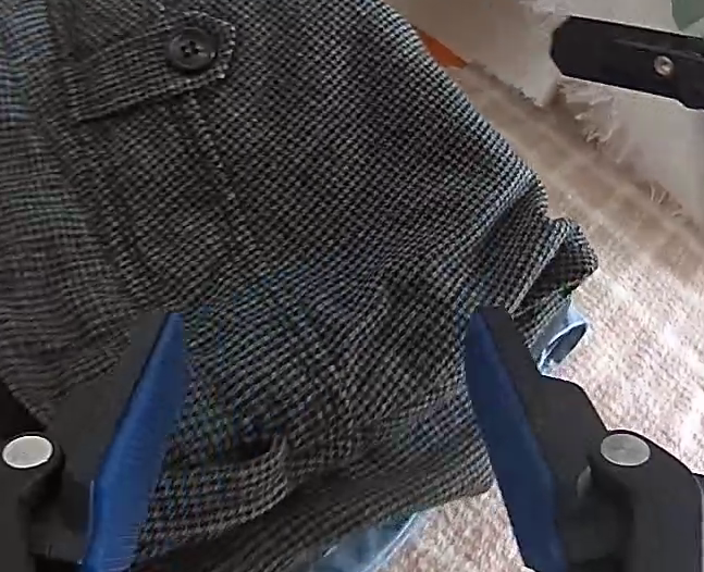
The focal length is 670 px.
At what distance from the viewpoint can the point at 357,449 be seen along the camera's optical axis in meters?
0.168

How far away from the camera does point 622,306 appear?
1.202 ft

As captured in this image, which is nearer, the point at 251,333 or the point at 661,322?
the point at 251,333

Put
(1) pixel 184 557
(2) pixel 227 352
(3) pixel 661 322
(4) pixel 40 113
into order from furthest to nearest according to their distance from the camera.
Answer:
(3) pixel 661 322 → (4) pixel 40 113 → (2) pixel 227 352 → (1) pixel 184 557

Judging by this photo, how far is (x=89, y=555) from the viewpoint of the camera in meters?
0.068

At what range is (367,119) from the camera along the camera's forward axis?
0.729 ft

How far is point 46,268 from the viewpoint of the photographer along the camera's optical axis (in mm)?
187

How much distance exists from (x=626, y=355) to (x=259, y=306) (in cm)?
23.7

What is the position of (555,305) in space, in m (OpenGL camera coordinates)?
(0.067, -0.008, -0.215)

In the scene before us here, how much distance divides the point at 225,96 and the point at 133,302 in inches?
3.23

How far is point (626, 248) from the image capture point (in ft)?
1.311

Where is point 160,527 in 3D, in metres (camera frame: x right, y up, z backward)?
(-0.039, -0.053, -0.133)

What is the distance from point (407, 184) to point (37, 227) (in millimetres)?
119

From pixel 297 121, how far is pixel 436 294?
0.081 m

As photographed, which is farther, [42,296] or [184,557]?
[42,296]

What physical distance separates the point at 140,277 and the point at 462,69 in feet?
1.214

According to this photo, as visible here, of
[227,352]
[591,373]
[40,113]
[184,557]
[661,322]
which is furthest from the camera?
[661,322]

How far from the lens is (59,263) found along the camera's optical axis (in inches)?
7.44

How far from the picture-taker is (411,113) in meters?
0.218

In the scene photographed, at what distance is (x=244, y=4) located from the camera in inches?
9.16

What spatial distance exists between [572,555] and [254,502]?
0.091m

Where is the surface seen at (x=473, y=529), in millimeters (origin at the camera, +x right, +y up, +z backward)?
(49, -101, -261)
